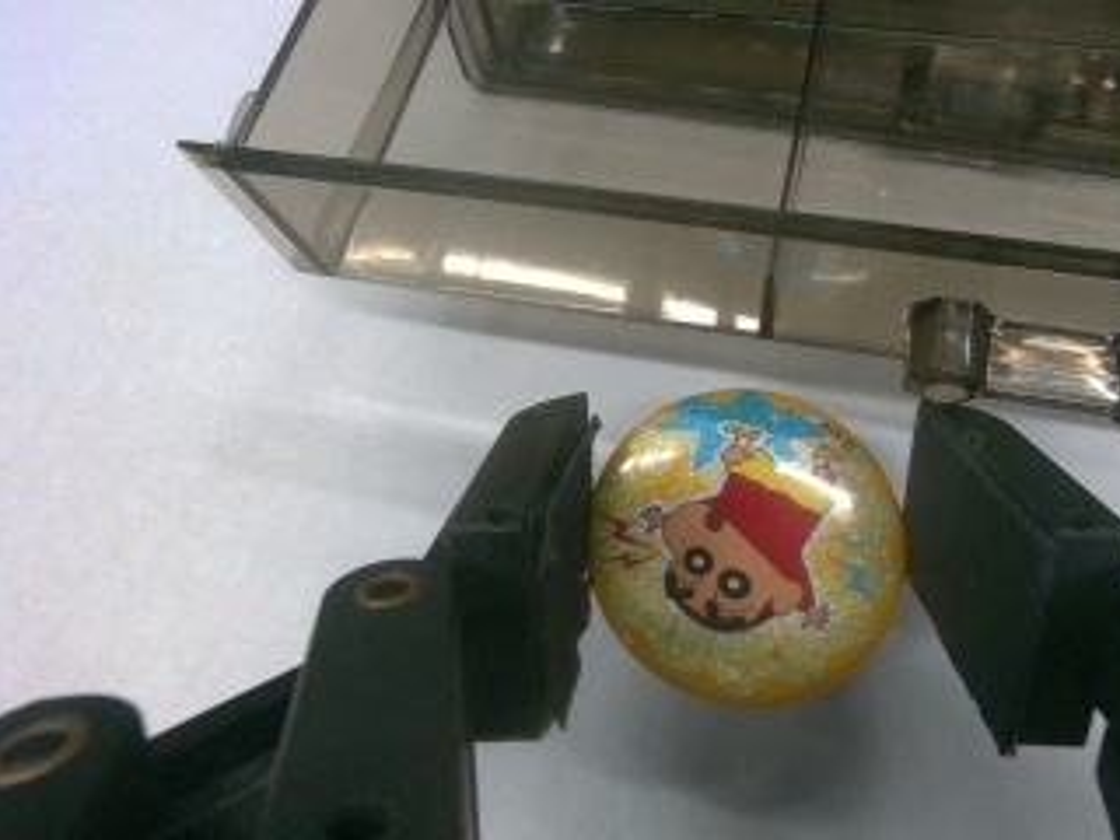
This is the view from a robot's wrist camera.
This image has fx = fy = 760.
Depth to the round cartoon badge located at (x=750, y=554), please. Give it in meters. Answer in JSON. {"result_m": 0.085}
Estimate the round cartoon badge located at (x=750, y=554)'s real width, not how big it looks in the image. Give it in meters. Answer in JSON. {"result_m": 0.035}
